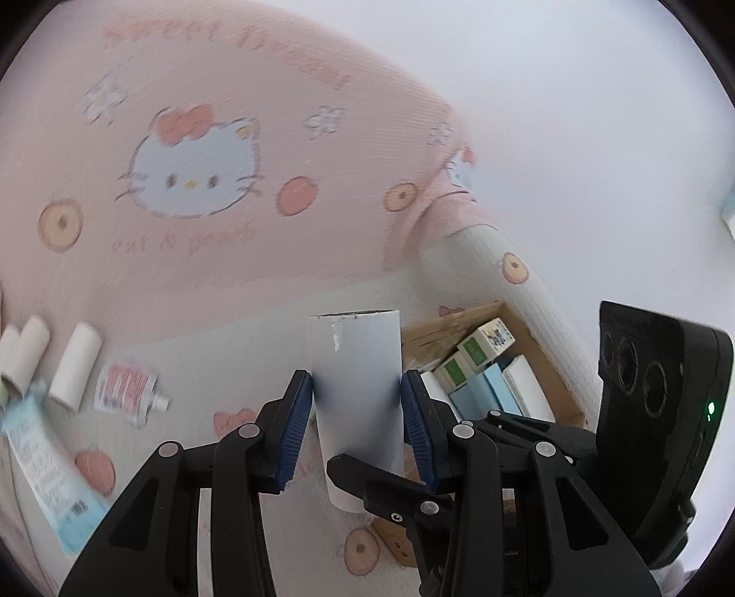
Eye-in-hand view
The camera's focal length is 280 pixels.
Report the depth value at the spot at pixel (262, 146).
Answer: Roughly 12 inches.
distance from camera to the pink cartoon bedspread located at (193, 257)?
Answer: 13 inches or so.
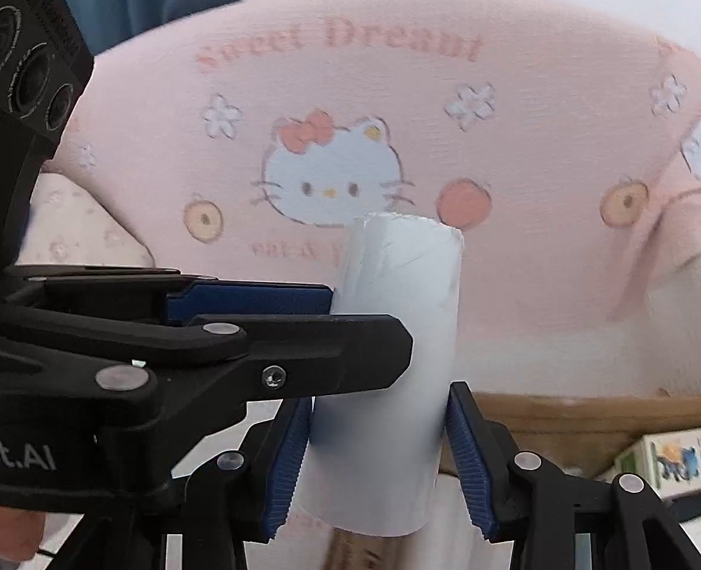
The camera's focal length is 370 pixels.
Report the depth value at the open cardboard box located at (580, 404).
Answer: Roughly 7 inches.
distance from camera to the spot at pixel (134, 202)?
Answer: 20 inches or so.
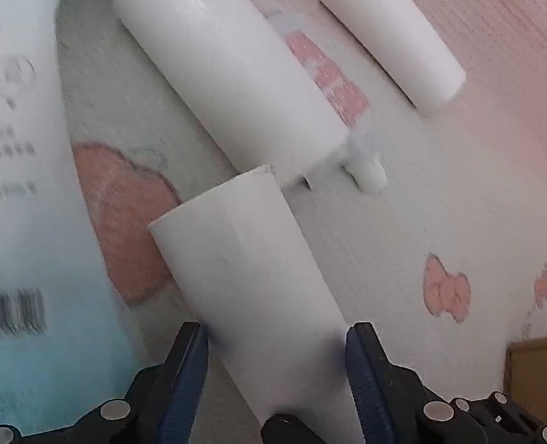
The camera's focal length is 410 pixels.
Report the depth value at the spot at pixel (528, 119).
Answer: Roughly 14 inches.
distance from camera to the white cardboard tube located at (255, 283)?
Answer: 4 inches or so.
